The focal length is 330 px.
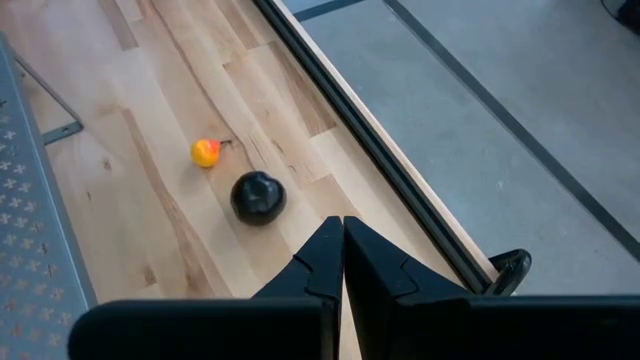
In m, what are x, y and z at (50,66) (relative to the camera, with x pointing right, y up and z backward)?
(-0.357, 0.148, -0.430)

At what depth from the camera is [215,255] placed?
0.34 meters

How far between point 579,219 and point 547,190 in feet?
0.55

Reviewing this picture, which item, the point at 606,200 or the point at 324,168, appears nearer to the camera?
the point at 324,168

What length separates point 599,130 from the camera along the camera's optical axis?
1581mm

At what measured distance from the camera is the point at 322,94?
44.3 cm

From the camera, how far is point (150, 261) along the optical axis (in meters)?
0.33

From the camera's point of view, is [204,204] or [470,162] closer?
[204,204]

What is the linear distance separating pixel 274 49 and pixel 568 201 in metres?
1.50

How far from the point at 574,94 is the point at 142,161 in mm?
2041

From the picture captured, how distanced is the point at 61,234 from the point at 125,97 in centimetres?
26.6

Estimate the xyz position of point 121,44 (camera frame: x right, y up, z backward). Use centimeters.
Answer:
(-27.7, 18.8, -45.5)

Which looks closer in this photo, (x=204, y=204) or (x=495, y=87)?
(x=204, y=204)

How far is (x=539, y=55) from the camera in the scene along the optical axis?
177.1 cm

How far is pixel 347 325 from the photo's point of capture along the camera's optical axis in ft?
1.05

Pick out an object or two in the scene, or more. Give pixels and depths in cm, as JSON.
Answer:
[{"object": "dark plum", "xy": [258, 197], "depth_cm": 32.8}]

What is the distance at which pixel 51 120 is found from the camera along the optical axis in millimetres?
395

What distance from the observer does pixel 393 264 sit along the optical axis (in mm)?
71
